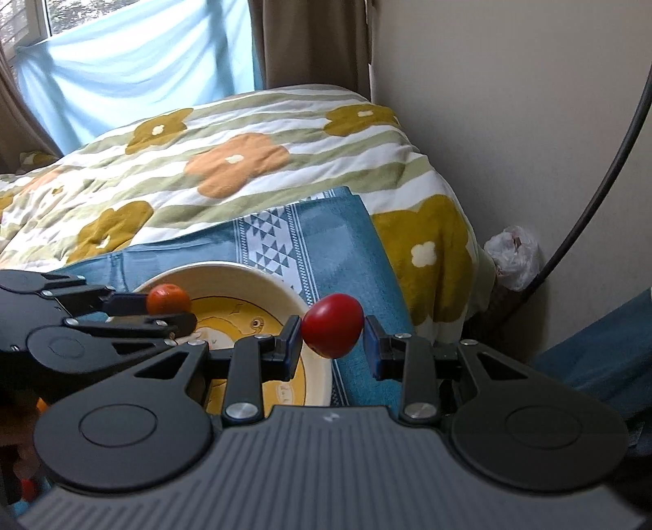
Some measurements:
[INFO] the red tomato at pixel (333, 325) breadth: 2.7cm
[INFO] farther one between the blue cloth at pixel (346, 228) and the mandarin at pixel (168, 299): The blue cloth
[INFO] nearer item, the bowl at pixel (228, 271) vs the red tomato at pixel (333, 325): The red tomato
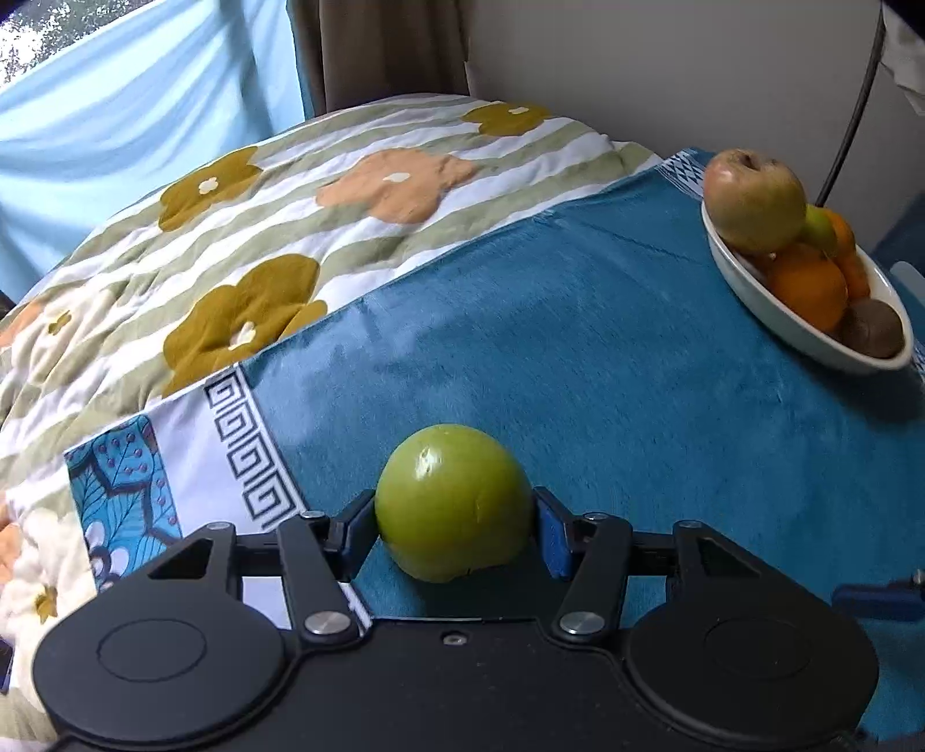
[INFO] farther one between the large yellowish apple at pixel (755, 200) and the green apple at pixel (454, 502): The large yellowish apple
[INFO] nearer item, the floral quilt at pixel (261, 232) vs the white oval bowl at pixel (752, 290): The white oval bowl
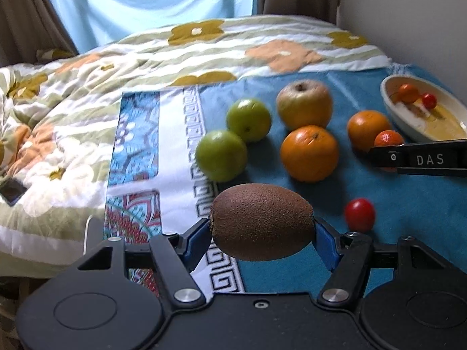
[INFO] farther one between the blue cloth at pixel (417, 202) and the kiwi at pixel (262, 221): The blue cloth
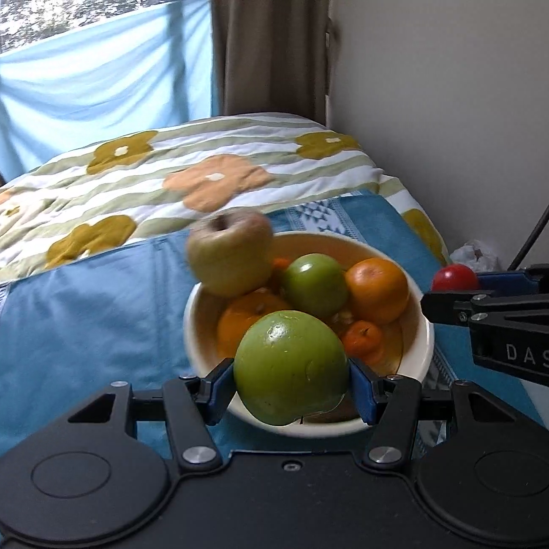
[INFO] farther one between the cream bowl at pixel (422, 338) and the large green apple at pixel (290, 367): The cream bowl
